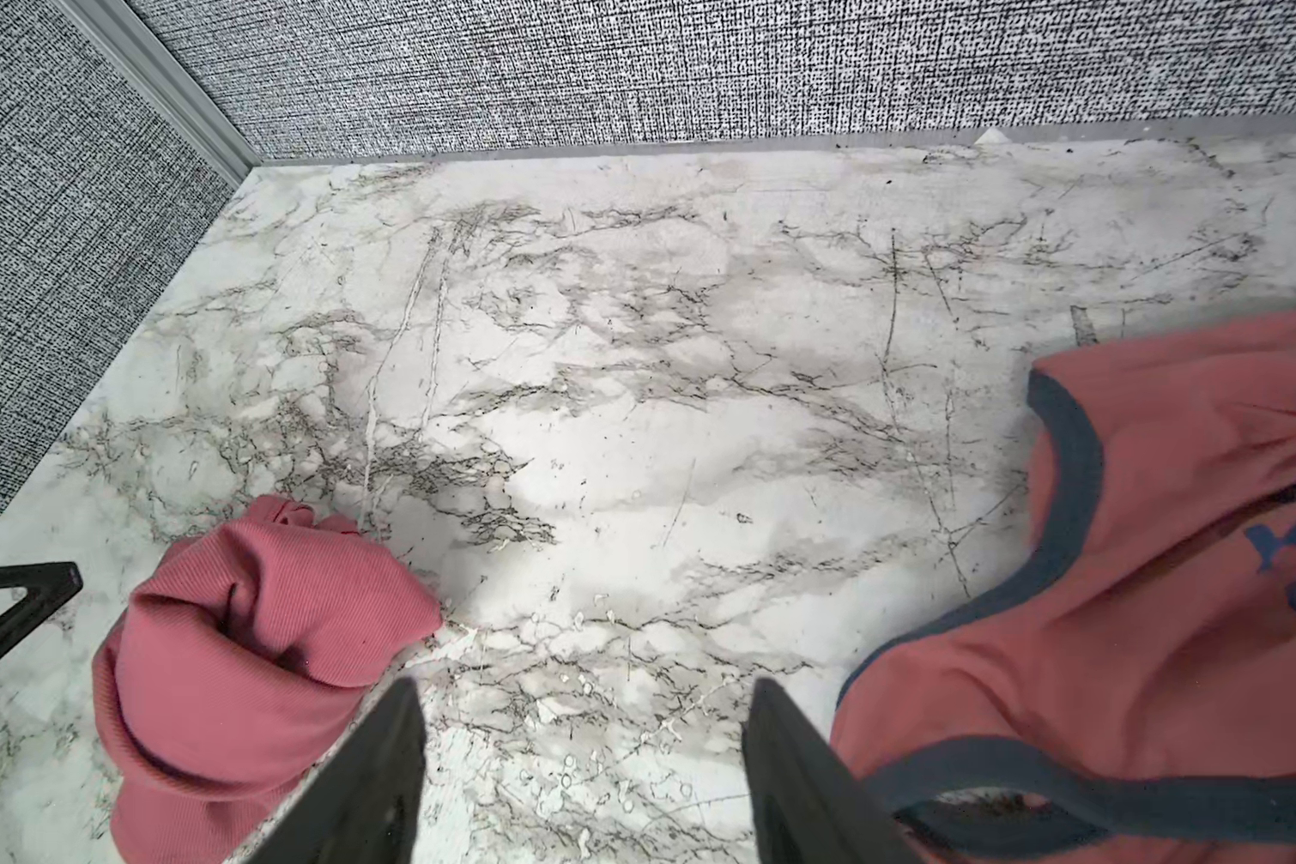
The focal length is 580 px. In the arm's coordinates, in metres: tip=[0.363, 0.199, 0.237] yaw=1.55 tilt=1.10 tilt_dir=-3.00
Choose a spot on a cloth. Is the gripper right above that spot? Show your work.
Cloth: at (276, 613)
Spot straight below the gripper: (728, 776)
Gap right in the picture ≈ -0.214 m
Gap up in the picture ≈ 0.070 m
Picture right, in the arm's axes = (cos(yaw), sin(yaw)) = (cos(1.55), sin(1.55)) = (0.021, 1.000)
Picture up, in the arm's axes = (-sin(yaw), cos(yaw)) = (-1.000, 0.021)
Move = gap right · picture right + gap up · picture up = -0.214 · (0.021, 1.000) + 0.070 · (-1.000, 0.021) = (-0.074, -0.213) m
Goal = tip + move = (0.363, 0.199) + (-0.074, -0.213) = (0.289, -0.014) m
Distance to move = √((-0.074)² + (-0.213)²) = 0.225 m
Lined up (within 0.02 m)? 0.225 ≥ 0.02, so no
